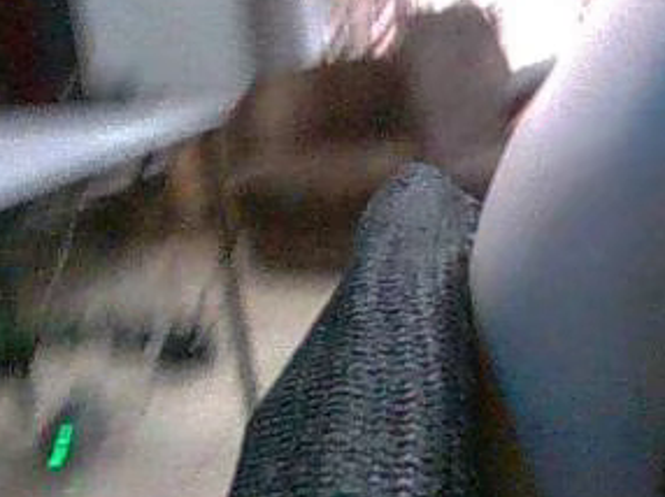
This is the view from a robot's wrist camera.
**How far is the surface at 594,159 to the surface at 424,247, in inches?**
0.8

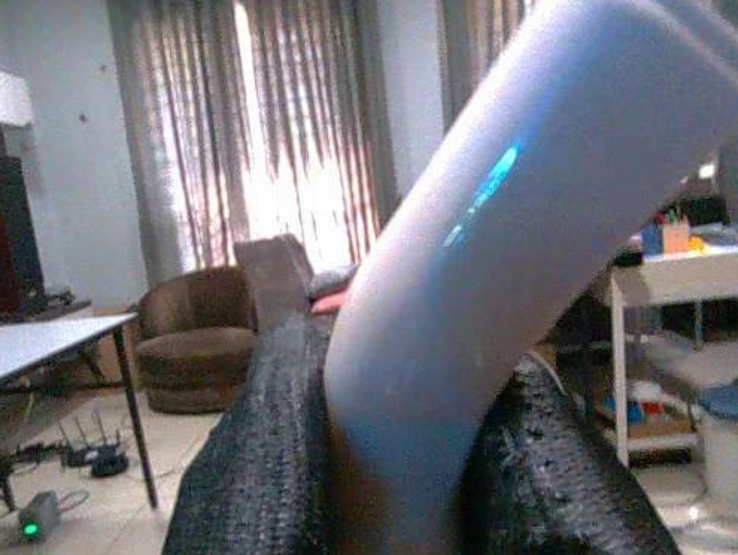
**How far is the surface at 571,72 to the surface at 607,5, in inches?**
0.3

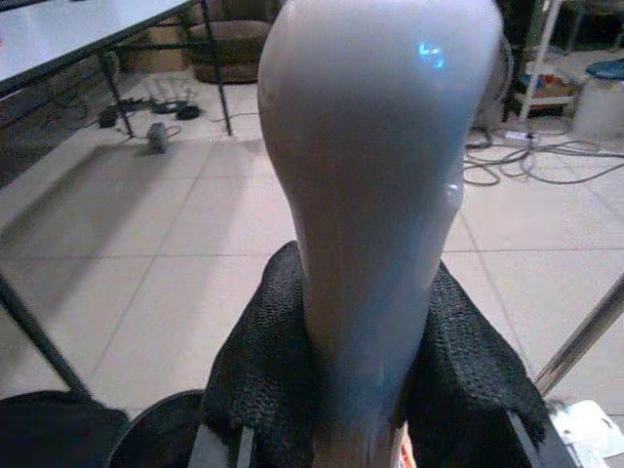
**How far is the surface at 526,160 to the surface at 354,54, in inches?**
70.8

